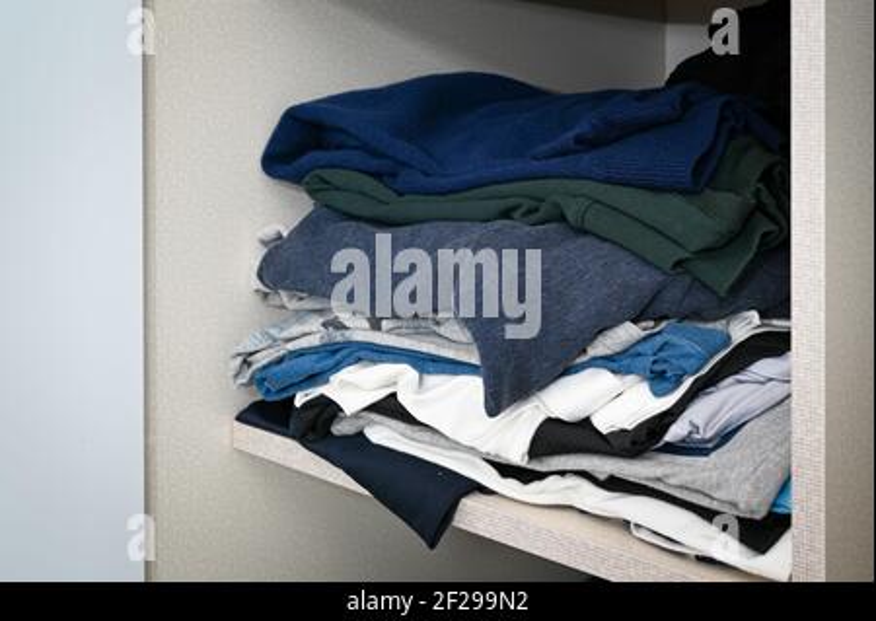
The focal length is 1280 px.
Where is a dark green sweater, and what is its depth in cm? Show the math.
Position in the image: (612, 213)
Edges: (308, 193), (787, 220)
Size in pixels = √((787 − 308)² + (220 − 193)²) = 480 px
True size ≈ 33.2 cm
Distance from the camera = focal length × true size / size in pixels = 1280 × 33.2 / 480 = 88.5 cm
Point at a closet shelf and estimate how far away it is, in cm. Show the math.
Position in the image: (518, 524)
Edges: (234, 438), (756, 579)
Size in pixels = √((756 − 234)² + (579 − 438)²) = 541 px
True size ≈ 36.8 cm
Distance from the camera = focal length × true size / size in pixels = 1280 × 36.8 / 541 = 87.1 cm
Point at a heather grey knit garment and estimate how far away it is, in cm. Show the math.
Position in the image: (559, 296)
Edges: (263, 261), (773, 316)
Size in pixels = √((773 − 263)² + (316 − 261)²) = 513 px
True size ≈ 35.1 cm
Distance from the camera = focal length × true size / size in pixels = 1280 × 35.1 / 513 = 87.6 cm
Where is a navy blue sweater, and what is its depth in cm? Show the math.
Position in the image: (512, 135)
Edges: (271, 139), (777, 135)
Size in pixels = √((777 − 271)² + (139 − 135)²) = 506 px
True size ≈ 41.2 cm
Distance from the camera = focal length × true size / size in pixels = 1280 × 41.2 / 506 = 104.2 cm
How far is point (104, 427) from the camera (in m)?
1.096
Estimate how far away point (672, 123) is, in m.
0.923
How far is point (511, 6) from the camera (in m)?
1.343
